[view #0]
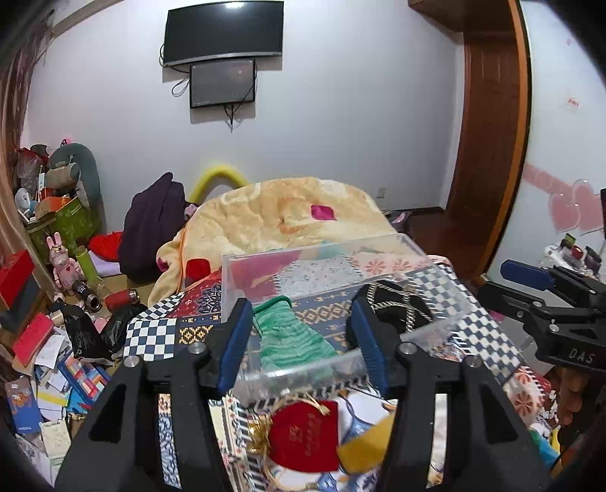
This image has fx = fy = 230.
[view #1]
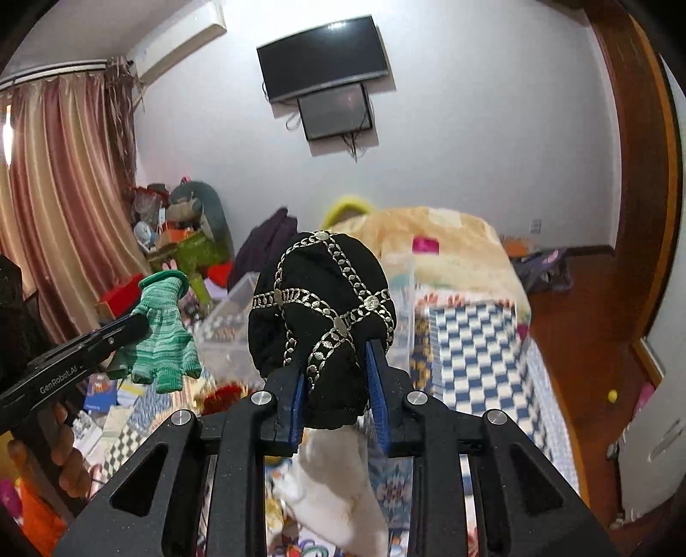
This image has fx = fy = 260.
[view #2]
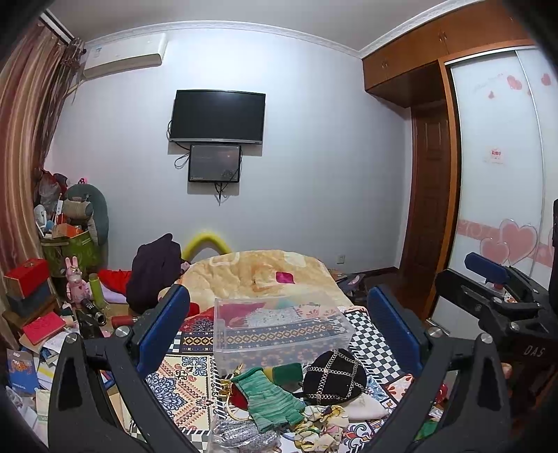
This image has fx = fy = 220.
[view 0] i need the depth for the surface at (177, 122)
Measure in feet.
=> Measured from the camera, the surface at (177, 122) is 3.8 ft away.
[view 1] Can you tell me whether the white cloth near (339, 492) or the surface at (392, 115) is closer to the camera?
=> Of the white cloth near (339, 492) and the surface at (392, 115), the lower depth value goes to the white cloth near (339, 492).
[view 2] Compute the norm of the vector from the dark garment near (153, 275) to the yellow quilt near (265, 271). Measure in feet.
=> A string stretched from the dark garment near (153, 275) to the yellow quilt near (265, 271) would measure 1.7 ft.
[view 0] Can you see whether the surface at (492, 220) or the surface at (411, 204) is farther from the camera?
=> Comparing how far the surface at (492, 220) and the surface at (411, 204) are from the camera, the farther is the surface at (411, 204).
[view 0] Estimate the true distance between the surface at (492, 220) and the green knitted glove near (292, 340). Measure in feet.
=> The green knitted glove near (292, 340) lies at a distance from the surface at (492, 220) of about 7.0 ft.
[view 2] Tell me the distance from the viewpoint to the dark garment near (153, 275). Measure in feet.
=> The distance between the camera and the dark garment near (153, 275) comes out to 2.7 ft.
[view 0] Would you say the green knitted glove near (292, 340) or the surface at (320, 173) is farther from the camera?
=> For the green knitted glove near (292, 340) versus the surface at (320, 173), the deeper object is the surface at (320, 173).
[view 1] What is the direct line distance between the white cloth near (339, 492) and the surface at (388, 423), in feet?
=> A straight line from the white cloth near (339, 492) to the surface at (388, 423) would be 0.5 ft long.
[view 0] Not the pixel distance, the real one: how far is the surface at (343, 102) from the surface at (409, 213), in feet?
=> A string stretched from the surface at (343, 102) to the surface at (409, 213) would measure 3.1 ft.
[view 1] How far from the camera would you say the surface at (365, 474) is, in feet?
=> The distance from the camera to the surface at (365, 474) is 0.5 ft.
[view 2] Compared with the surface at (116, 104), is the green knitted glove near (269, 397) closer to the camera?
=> yes
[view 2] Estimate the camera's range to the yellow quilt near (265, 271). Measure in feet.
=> By my estimate, the yellow quilt near (265, 271) is 3.2 ft from the camera.
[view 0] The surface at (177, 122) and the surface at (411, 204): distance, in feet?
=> As the crow flies, the surface at (177, 122) to the surface at (411, 204) is 6.9 ft.
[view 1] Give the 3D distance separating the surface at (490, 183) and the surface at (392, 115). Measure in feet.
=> Between the surface at (490, 183) and the surface at (392, 115), the distance is 2.4 ft.
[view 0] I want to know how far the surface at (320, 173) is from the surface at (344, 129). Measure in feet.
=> A string stretched from the surface at (320, 173) to the surface at (344, 129) would measure 1.2 ft.
